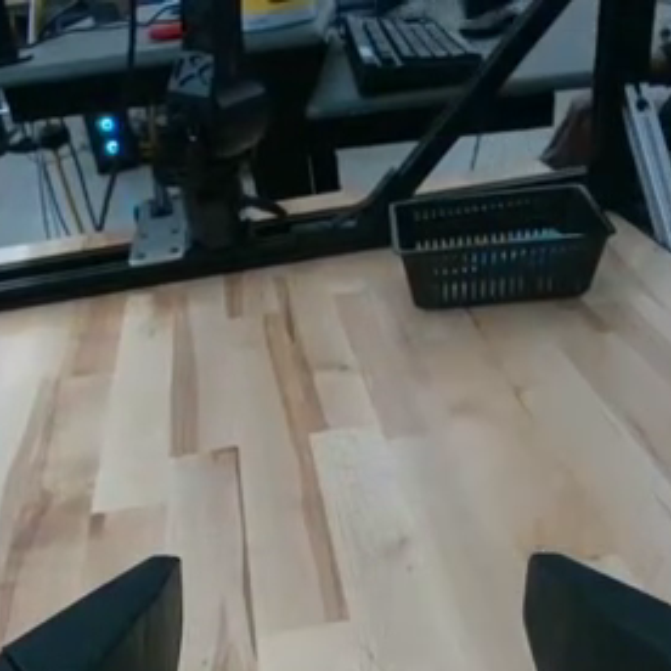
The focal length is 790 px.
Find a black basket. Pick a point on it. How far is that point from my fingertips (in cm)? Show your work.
Where the fingertips would meet: pixel (359, 582), depth ~ 11.0 cm
Black basket: pixel (499, 246), depth ~ 56.3 cm
Forward = object depth - fingertip depth = 56.3 - 11.0 = 45.3 cm
Right of the fingertips ~ 14.2 cm
Down from the fingertips ~ -16.1 cm
Total distance = sqrt(forward**2 + right**2 + down**2) = sqrt(45.3**2 + 14.2**2 + (-16.1)**2) = 50.1 cm
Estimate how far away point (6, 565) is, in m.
0.421
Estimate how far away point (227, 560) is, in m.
0.401
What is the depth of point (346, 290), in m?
0.647
